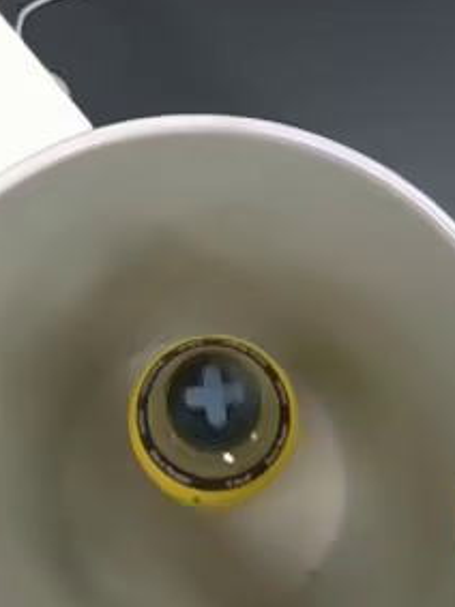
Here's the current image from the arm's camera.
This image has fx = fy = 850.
Operator: the bottle seen at (213, 417) vs the point at (237, 31), which is further away
Robot: the point at (237, 31)
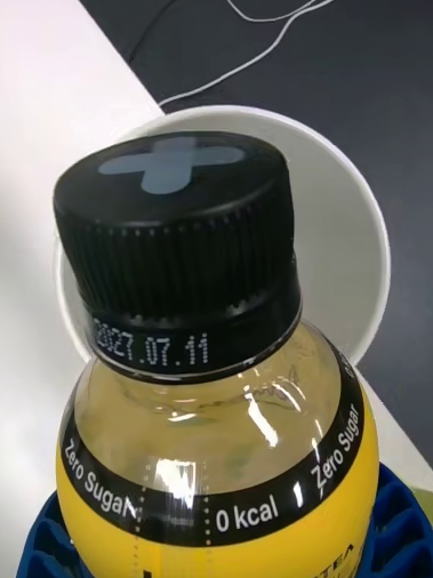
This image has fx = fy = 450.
Operator: the point at (415, 173) vs the point at (161, 25), which is further away
Robot: the point at (161, 25)
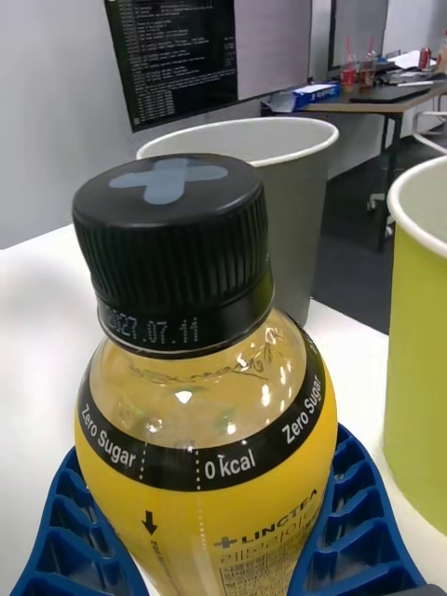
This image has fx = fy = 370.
Operator: the point at (391, 274) vs the plastic bottle seen at (200, 410), which is further away
Robot: the point at (391, 274)
